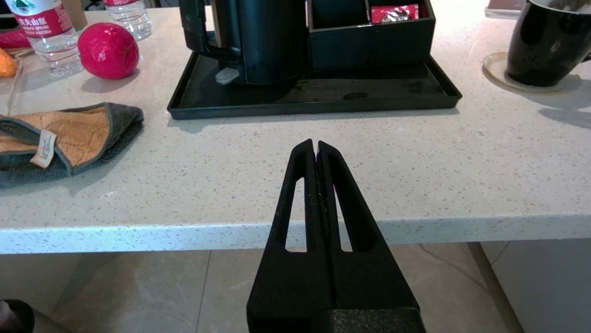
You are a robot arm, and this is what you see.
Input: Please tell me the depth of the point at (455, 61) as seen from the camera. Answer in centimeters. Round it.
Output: 49 cm
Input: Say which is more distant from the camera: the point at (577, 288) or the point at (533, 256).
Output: The point at (533, 256)
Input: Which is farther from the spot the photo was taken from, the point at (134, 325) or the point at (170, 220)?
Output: The point at (134, 325)
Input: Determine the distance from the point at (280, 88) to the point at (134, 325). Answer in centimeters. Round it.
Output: 97 cm
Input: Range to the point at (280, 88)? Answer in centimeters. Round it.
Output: 45 cm
